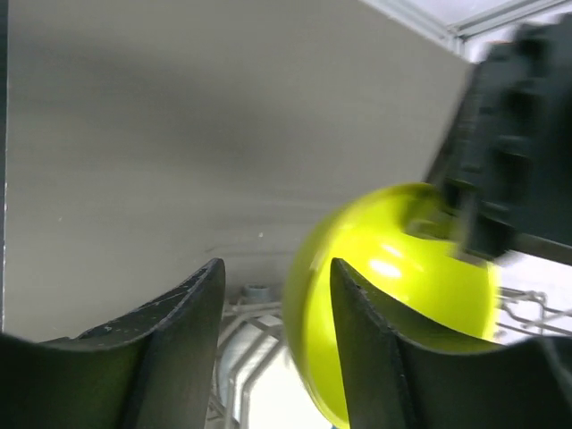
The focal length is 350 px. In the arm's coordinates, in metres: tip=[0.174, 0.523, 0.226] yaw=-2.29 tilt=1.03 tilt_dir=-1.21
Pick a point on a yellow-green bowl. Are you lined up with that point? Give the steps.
Yellow-green bowl: at (416, 270)
Going straight down, the gripper lands at: (136, 235)
Error right in the image ≈ 0.089 m
Error up in the image ≈ -0.009 m
Image right, in the arm's axes = (cos(yaw), sin(yaw)) = (cos(-2.29), sin(-2.29)) = (-0.659, -0.752)
Image up, in the arm's axes = (-sin(yaw), cos(yaw)) = (0.752, -0.659)
Move = error right × image right + error up × image up = 0.089 × (-0.659, -0.752) + (-0.009) × (0.752, -0.659) = (-0.065, -0.061) m
Goal = tip + move = (0.174, 0.523) + (-0.065, -0.061) = (0.109, 0.462) m
Distance to move = √((-0.065)² + (-0.061)²) = 0.089 m
Lined up (within 0.02 m)? 0.089 ≥ 0.02, so no
